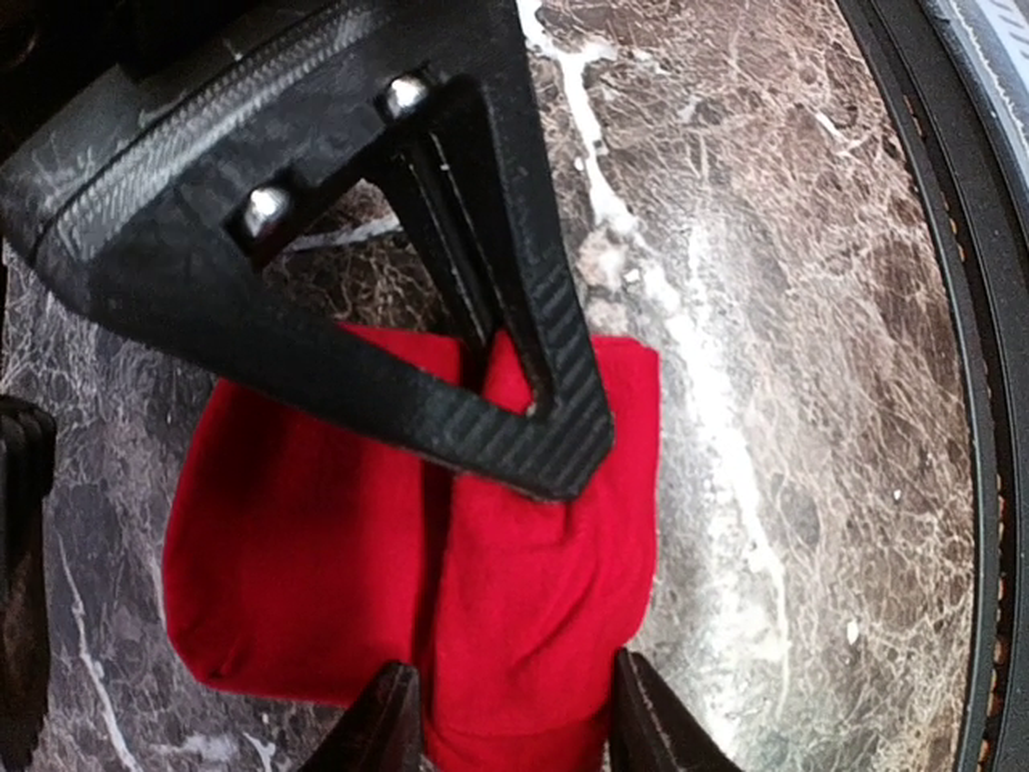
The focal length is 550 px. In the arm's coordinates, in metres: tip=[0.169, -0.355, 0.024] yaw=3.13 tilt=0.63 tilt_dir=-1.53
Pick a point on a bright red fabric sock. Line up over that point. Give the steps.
Bright red fabric sock: pixel (309, 563)
Going straight down, the gripper lands at: (513, 676)
Offset right in the picture: about -0.039 m
Offset up in the picture: about 0.021 m
Picture right, in the arm's axes = (cos(yaw), sin(yaw)) = (cos(3.13), sin(3.13)) = (-1.000, 0.012)
Picture up, in the arm's axes = (-sin(yaw), cos(yaw)) = (-0.012, -1.000)
Move = offset right * picture right + offset up * picture up = -0.039 * (-1.000, 0.012) + 0.021 * (-0.012, -1.000) = (0.039, -0.021) m
Goal = tip + move = (0.169, -0.355) + (0.039, -0.021) = (0.208, -0.376) m
Length of the move = sqrt(0.039^2 + (-0.021)^2) = 0.044 m
Lined up before the move (within 0.02 m)? 0.044 >= 0.02, so no
